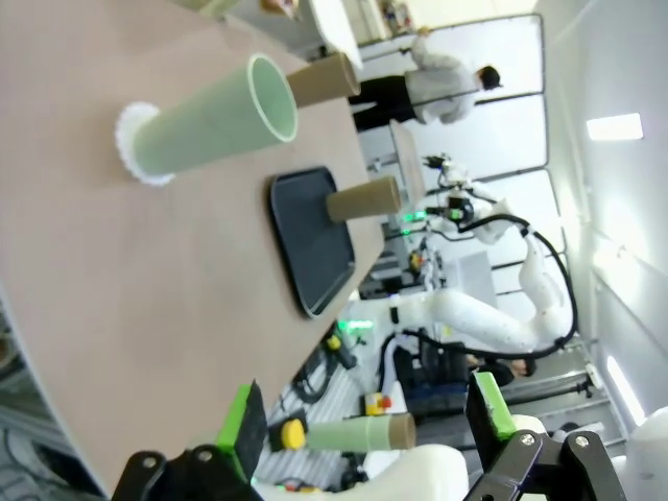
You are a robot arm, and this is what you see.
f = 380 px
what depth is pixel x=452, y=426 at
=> around 3.34 m
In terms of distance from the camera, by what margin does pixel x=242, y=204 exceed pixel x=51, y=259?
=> around 0.29 m
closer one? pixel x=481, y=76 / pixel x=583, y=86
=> pixel x=481, y=76
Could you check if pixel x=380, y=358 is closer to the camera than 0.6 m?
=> no
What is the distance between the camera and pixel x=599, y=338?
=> around 3.74 m
